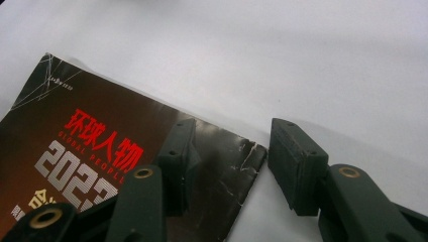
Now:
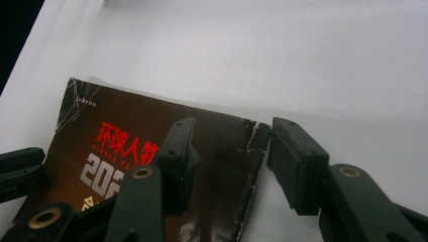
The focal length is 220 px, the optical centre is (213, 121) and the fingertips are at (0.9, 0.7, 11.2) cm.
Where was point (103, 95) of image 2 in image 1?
[83, 80]
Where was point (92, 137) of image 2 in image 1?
[60, 123]
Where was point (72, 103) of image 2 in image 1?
[41, 80]
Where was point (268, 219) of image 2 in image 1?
out of view
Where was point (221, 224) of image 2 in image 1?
out of view
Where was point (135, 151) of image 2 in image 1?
[110, 147]
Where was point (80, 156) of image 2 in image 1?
[39, 142]
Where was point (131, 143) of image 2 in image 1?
[107, 137]
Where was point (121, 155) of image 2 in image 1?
[92, 149]
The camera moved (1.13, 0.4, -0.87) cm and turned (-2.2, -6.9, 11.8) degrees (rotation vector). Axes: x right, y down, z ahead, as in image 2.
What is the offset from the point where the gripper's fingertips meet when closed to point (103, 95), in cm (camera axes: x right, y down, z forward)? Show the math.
Match in image 1: (83, 80)
Lens distortion: small
Without the rotation = (83, 80) rotated by (2.2, 6.9, -11.8) degrees = (110, 97)
Shift in x = 110 - 103 = 7 px, too small to triangulate
Estimated depth ≈ 19.1 cm
Right of the camera = (x - centre x) × depth / focal length = (103 - 213) × 19.1 / 220 = -9.6 cm
Down from the camera = (y - centre y) × depth / focal length = (95 - 121) × 19.1 / 220 = -2.3 cm
Offset = (right, down, depth) - fingertips = (-9.6, -2.3, 19.1) - (0.9, 0.7, 11.2) = (-10.5, -3.0, 7.9) cm
Between the fingers? no
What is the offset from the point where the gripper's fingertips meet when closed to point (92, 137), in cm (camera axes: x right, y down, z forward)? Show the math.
Match in image 1: (60, 123)
Lens distortion: small
Without the rotation = (60, 123) rotated by (2.2, 6.9, -11.8) degrees = (99, 141)
Shift in x = 99 - 92 = 7 px, too small to triangulate
Estimated depth ≈ 18.4 cm
Right of the camera = (x - centre x) × depth / focal length = (92 - 213) × 18.4 / 220 = -10.1 cm
Down from the camera = (y - centre y) × depth / focal length = (137 - 121) × 18.4 / 220 = 1.3 cm
Offset = (right, down, depth) - fingertips = (-10.1, 1.3, 18.4) - (0.9, 0.7, 11.2) = (-11.0, 0.6, 7.2) cm
Between the fingers? no
